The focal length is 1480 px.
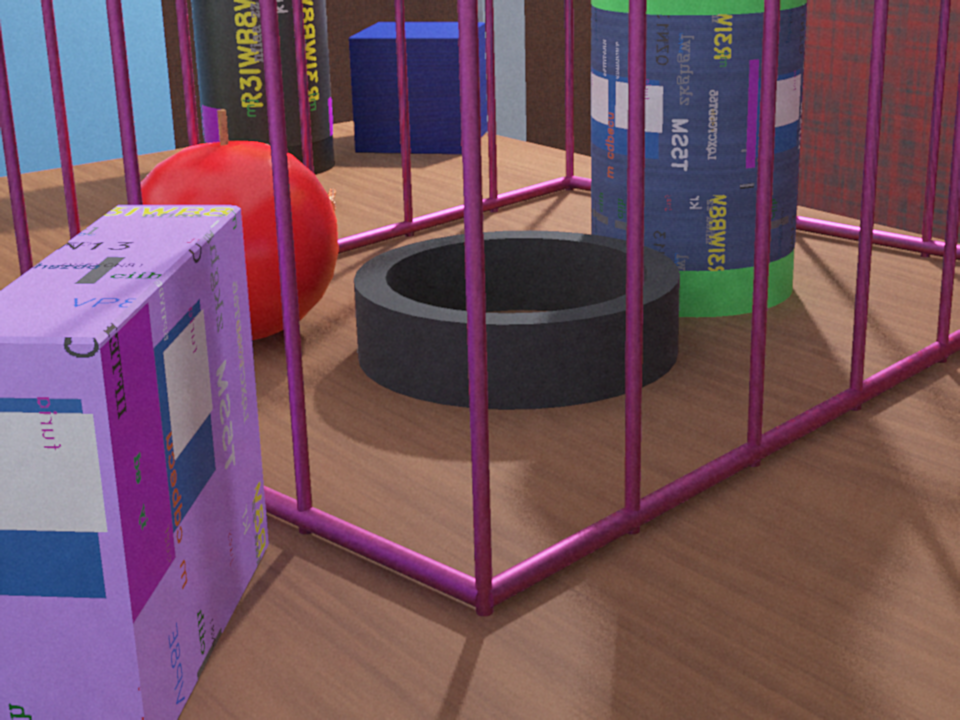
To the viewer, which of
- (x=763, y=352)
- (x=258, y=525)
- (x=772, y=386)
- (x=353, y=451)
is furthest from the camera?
(x=772, y=386)

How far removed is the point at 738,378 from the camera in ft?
1.345

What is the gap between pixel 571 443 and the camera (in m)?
0.370

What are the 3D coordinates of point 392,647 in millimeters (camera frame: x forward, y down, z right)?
(281, 55, -17)

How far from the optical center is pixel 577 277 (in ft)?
1.517

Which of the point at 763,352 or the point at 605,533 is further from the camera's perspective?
the point at 763,352

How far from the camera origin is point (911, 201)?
78.4 centimetres

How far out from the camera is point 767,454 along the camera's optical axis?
1.164 feet

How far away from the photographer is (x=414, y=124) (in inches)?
27.40

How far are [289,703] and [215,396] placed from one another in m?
0.059

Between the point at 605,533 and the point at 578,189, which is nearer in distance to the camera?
the point at 605,533

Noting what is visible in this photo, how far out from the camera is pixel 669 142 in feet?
1.458

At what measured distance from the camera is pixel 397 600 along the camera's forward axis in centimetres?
29.8

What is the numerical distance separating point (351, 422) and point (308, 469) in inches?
2.59

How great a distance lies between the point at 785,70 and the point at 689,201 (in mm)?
48

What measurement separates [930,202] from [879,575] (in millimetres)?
241

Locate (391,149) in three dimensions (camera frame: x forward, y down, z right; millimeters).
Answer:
(702, -100, -42)
